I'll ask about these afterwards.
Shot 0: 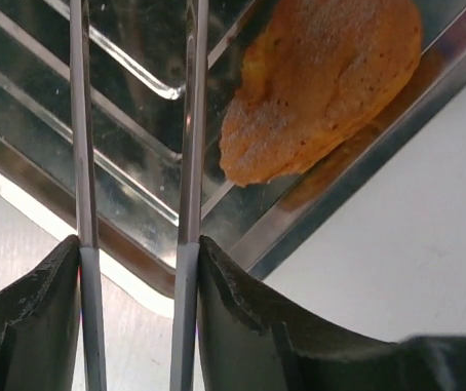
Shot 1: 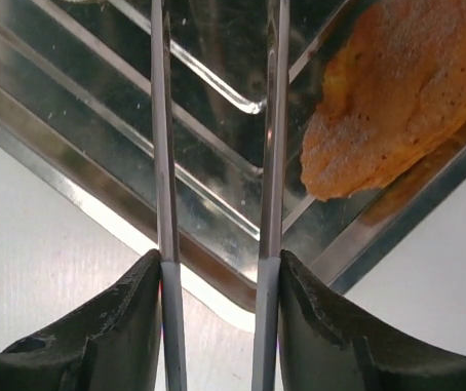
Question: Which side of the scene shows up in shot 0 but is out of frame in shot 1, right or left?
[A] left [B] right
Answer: B

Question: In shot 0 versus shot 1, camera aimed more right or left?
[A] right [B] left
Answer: A

